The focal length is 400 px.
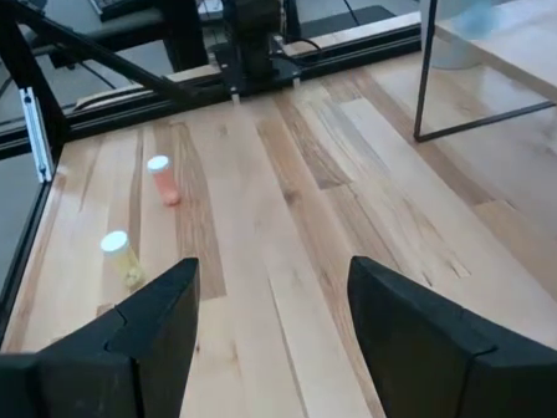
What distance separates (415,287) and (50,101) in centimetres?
72.3

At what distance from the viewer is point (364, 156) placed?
53.1cm

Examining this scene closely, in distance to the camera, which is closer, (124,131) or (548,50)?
(548,50)

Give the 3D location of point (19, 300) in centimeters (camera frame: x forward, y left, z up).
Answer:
(42.3, 29.1, -10.3)

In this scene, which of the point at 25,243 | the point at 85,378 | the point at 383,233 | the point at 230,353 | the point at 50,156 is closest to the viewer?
the point at 85,378

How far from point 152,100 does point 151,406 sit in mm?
727

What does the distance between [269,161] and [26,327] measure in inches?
13.79

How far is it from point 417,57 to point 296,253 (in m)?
0.47

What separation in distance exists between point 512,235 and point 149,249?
0.38m

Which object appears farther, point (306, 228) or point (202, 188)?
point (202, 188)

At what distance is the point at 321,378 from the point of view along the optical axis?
0.33 metres

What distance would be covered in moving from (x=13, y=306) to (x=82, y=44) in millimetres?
430

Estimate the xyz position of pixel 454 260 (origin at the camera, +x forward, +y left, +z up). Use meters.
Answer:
(0.394, -0.162, -0.048)

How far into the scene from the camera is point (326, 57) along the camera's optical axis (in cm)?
73.3

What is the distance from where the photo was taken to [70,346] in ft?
0.19

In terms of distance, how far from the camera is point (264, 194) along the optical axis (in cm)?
50.2

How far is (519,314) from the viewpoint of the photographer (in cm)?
34.7

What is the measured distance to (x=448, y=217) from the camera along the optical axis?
1.425 ft

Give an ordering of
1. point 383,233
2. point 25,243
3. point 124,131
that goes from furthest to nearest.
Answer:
point 124,131 → point 25,243 → point 383,233

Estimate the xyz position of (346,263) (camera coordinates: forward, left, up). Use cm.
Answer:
(40.7, -6.5, -5.3)

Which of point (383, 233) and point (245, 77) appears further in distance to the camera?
point (245, 77)

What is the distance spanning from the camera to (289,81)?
2.273 feet

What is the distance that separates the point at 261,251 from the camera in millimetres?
432
